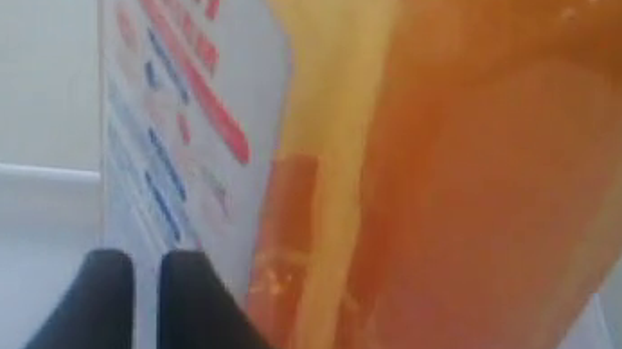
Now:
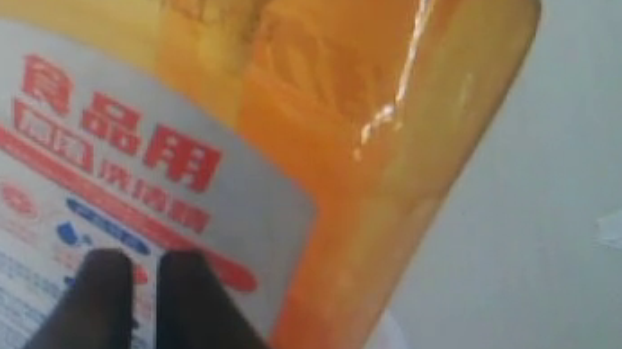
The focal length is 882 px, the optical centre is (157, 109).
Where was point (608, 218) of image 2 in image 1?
out of view
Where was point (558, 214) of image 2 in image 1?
out of view
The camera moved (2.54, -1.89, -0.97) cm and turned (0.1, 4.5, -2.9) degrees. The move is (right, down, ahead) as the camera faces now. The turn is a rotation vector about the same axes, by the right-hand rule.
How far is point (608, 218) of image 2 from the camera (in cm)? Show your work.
In image 1: out of view, so can't triangulate
Depth by eye ≈ 35.7 cm
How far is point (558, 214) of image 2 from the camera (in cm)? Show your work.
In image 1: out of view, so can't triangulate
Depth by eye ≈ 35.6 cm
